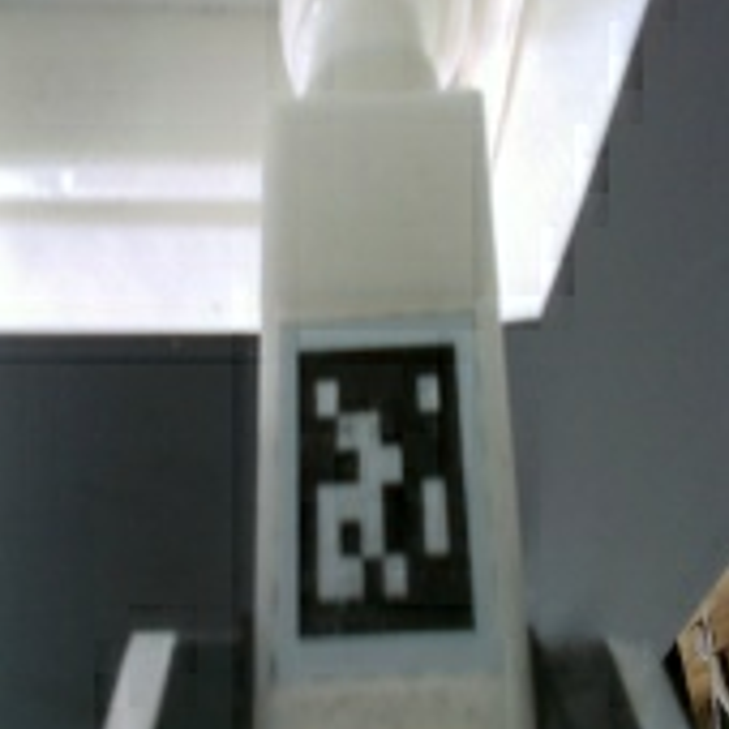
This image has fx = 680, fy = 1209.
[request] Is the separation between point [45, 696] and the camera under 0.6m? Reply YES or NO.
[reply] YES
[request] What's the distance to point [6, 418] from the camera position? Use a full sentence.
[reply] The camera is separated from point [6, 418] by 0.207m.
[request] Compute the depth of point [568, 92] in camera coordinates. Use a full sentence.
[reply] The depth of point [568, 92] is 0.130m.
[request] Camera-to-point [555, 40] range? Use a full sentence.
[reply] Seen from the camera, point [555, 40] lies at a depth of 0.124m.
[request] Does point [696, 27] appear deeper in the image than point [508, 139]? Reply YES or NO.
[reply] YES
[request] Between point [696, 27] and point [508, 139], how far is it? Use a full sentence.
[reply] The actual distance between point [508, 139] and point [696, 27] is close to 0.063m.
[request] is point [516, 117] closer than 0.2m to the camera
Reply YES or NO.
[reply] YES
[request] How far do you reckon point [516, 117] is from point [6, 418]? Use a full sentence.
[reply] Point [516, 117] and point [6, 418] sit about 0.163m from each other.
